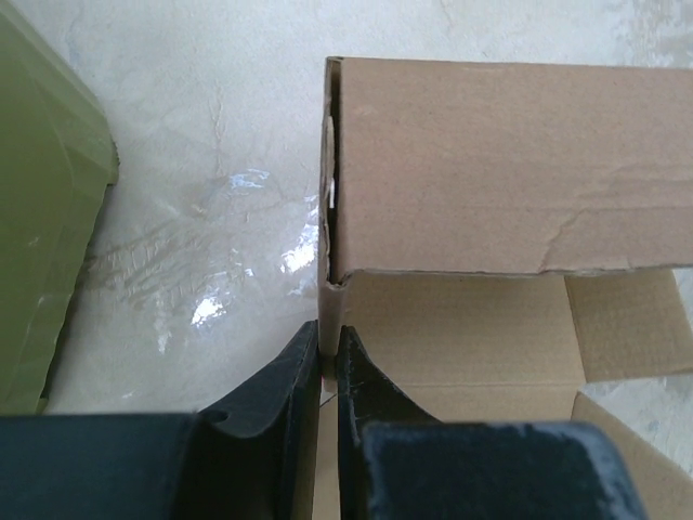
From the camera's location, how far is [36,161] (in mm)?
163

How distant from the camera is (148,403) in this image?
24.7 cm

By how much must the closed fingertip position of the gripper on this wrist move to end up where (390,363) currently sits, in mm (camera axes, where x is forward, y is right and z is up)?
(33, 24, -19)

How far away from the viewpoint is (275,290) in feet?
0.853

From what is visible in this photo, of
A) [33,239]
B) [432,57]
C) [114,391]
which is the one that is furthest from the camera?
[432,57]

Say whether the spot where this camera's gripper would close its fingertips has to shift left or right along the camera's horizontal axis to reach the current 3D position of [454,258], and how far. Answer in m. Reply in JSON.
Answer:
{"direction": "right", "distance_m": 0.027}

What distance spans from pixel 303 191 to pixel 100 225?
12.4 cm

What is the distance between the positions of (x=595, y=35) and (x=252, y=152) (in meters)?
0.254

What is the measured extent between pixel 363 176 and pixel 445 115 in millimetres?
25

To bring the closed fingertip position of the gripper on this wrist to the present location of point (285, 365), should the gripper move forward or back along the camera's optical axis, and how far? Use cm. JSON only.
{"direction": "back", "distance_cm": 4.5}

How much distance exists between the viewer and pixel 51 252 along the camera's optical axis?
18.9 centimetres

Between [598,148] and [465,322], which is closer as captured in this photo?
[598,148]

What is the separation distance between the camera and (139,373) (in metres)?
0.248

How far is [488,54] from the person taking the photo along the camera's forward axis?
0.941 ft

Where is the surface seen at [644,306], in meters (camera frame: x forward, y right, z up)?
(0.166, 0.116, -0.017)

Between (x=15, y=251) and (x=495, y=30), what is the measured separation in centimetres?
30.5

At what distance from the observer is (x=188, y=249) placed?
0.257 metres

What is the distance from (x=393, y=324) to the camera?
0.186 m

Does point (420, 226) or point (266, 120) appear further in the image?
point (266, 120)

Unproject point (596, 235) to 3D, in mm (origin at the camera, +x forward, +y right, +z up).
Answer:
(83, 48, 6)

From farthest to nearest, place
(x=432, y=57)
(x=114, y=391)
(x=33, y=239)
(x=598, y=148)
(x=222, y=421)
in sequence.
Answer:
1. (x=432, y=57)
2. (x=114, y=391)
3. (x=33, y=239)
4. (x=598, y=148)
5. (x=222, y=421)

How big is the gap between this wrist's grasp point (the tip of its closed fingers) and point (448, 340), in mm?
59

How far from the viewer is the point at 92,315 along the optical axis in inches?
9.76

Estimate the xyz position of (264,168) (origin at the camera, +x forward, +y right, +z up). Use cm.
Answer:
(26.5, -5.6, 6.0)

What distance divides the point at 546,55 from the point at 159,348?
320 mm

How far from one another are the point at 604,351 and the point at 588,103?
0.122 m

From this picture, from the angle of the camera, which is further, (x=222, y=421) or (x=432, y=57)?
(x=432, y=57)
